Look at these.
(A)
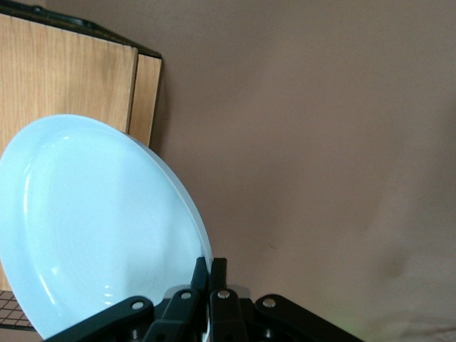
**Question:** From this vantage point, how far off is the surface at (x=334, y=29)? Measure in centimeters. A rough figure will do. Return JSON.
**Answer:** {"result_cm": 40}

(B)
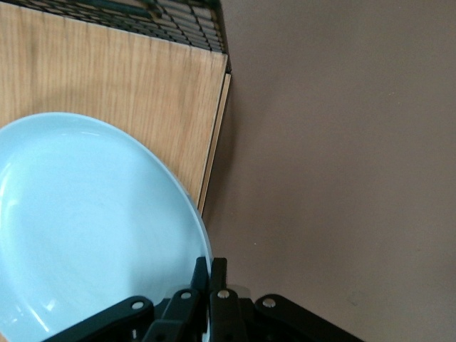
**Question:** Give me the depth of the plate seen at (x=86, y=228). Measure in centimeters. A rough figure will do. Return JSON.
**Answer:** {"result_cm": 16}

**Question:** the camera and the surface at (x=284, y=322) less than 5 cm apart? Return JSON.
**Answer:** {"result": false}

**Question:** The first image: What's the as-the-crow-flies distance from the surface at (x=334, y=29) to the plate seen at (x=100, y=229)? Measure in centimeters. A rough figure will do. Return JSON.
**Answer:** {"result_cm": 41}

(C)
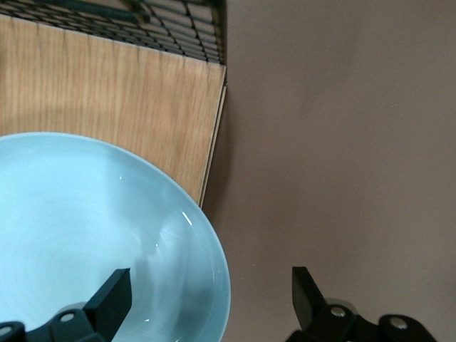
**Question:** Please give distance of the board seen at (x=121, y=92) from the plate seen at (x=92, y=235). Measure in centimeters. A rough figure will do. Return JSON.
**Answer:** {"result_cm": 9}

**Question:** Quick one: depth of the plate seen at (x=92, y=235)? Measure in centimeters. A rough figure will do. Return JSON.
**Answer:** {"result_cm": 17}

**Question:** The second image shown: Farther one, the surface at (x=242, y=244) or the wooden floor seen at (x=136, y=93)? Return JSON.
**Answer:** {"result": "surface at (x=242, y=244)"}

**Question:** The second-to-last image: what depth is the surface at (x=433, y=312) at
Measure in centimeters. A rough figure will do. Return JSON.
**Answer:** {"result_cm": 42}

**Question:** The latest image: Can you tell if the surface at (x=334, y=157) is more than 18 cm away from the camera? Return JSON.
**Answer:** {"result": true}

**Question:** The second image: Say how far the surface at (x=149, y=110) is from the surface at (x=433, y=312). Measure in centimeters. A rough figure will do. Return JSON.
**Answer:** {"result_cm": 50}

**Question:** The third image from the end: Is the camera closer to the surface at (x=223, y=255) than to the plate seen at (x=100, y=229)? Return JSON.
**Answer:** {"result": false}

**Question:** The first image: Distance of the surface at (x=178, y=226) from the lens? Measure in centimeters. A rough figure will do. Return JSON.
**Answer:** {"result_cm": 15}

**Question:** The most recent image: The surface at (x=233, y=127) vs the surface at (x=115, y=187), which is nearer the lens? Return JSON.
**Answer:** {"result": "surface at (x=115, y=187)"}

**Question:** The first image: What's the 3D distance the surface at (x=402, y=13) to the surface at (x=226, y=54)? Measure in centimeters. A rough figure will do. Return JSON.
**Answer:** {"result_cm": 26}

